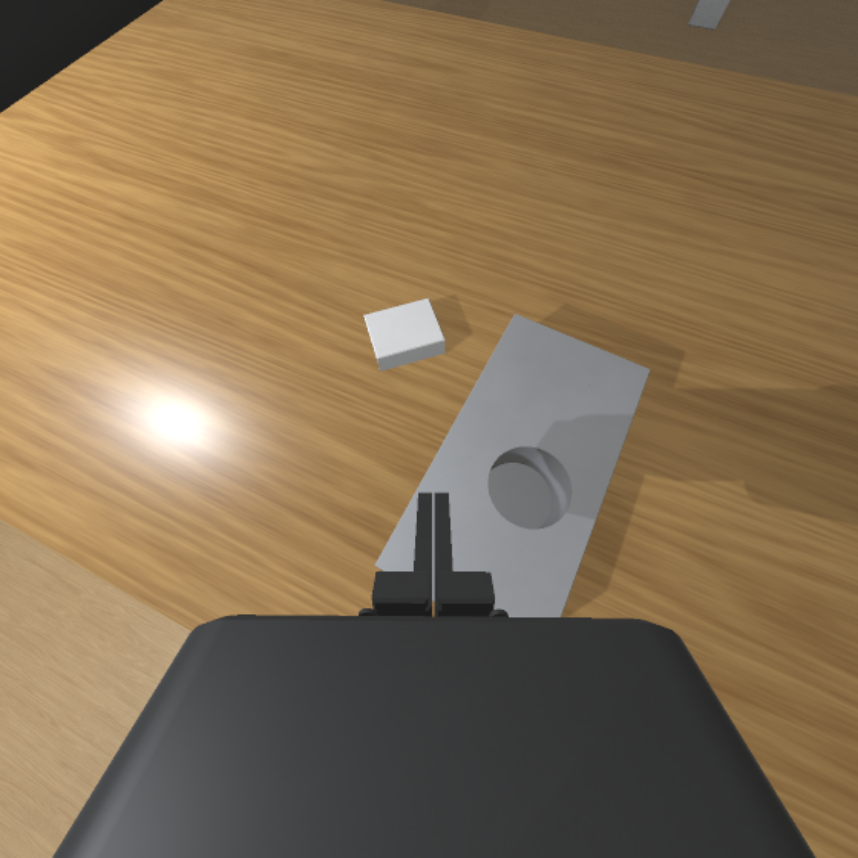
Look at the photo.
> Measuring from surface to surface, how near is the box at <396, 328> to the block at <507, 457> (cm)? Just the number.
4.0
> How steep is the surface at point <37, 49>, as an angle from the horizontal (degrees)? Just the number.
90
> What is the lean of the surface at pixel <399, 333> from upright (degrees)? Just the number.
90
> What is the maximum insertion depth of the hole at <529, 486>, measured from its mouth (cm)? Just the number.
3.7
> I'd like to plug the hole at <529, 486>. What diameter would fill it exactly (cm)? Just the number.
4.8
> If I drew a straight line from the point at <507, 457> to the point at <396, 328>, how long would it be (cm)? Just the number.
13.0
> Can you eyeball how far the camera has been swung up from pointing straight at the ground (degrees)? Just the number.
21
